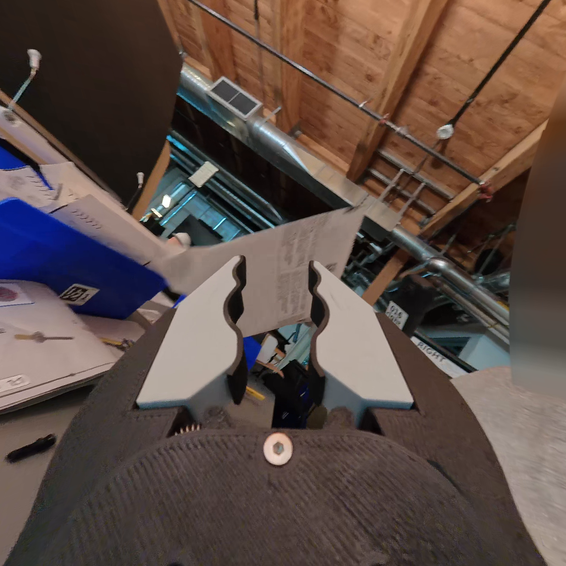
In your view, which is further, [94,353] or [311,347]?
[94,353]

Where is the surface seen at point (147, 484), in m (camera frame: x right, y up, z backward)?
(-0.025, -0.037, -0.045)

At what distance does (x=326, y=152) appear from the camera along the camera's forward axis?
12.119 feet

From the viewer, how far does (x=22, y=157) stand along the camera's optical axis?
42.4cm

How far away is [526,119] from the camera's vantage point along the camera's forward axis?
6.405ft

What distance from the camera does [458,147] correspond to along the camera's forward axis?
8.010ft

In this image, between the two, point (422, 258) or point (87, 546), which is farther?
point (422, 258)

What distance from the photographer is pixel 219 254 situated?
0.197 metres

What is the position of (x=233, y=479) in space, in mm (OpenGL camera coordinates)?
(-9, -37, -46)

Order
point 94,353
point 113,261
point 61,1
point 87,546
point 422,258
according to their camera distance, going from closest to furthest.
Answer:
point 87,546
point 94,353
point 113,261
point 61,1
point 422,258

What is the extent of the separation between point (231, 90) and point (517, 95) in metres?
2.903

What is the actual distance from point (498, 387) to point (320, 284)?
1.079 ft

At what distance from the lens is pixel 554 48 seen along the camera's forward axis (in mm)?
1603

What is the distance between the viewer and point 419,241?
9.455 feet

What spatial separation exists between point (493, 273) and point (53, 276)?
10.931ft

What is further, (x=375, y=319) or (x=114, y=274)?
(x=114, y=274)

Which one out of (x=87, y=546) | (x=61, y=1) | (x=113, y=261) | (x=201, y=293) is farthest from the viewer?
(x=61, y=1)

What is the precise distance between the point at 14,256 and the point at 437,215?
3629 millimetres

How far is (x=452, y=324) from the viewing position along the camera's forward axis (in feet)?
11.679

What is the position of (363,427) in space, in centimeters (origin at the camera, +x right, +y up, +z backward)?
(2.2, -3.9, -6.6)

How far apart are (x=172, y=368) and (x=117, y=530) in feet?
0.116

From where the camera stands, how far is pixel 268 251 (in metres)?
0.190

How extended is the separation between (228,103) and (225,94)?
184 millimetres
